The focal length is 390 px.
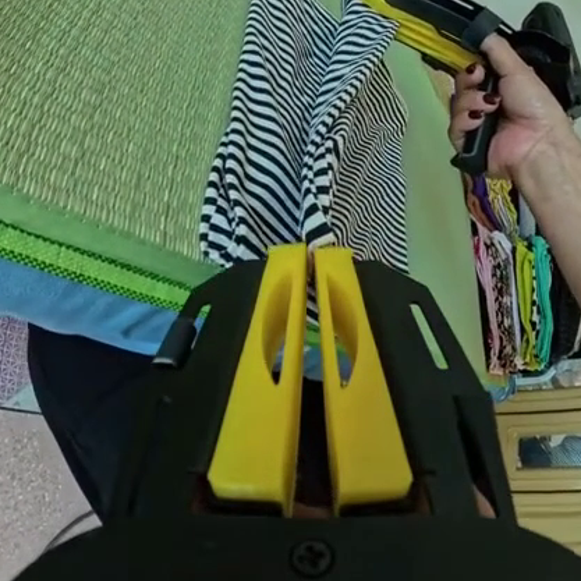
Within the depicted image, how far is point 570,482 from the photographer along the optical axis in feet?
6.934

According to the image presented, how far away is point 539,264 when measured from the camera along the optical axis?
123.6cm

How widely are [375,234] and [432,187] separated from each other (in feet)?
1.704

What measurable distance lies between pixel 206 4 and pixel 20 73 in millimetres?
216

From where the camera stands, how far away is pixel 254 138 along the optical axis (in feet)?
1.040

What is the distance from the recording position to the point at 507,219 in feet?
4.568

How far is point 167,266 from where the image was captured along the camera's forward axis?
0.813 ft

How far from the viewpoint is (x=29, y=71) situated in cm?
17.3

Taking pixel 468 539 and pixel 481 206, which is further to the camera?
pixel 481 206

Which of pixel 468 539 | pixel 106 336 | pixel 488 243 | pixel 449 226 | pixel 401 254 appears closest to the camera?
pixel 468 539

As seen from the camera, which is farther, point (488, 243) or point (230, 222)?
point (488, 243)

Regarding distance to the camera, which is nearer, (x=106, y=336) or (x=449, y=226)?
(x=106, y=336)

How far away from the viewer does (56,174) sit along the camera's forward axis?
0.189m

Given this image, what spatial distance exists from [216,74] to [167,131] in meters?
0.093

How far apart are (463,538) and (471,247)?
1.412 metres

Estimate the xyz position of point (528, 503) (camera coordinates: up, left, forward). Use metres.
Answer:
(-1.510, -1.623, 2.195)

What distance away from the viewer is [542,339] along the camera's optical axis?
1.170 meters

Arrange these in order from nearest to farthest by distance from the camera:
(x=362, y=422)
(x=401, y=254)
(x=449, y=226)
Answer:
(x=362, y=422) → (x=401, y=254) → (x=449, y=226)

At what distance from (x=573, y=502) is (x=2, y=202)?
10.377 feet

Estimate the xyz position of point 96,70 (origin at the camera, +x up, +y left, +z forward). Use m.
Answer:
(0.139, 0.127, 0.211)

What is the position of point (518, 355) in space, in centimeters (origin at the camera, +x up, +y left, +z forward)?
(-24.0, -79.8, 123.0)

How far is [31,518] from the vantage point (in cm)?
70.1

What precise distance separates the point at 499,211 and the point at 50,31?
151.3 cm
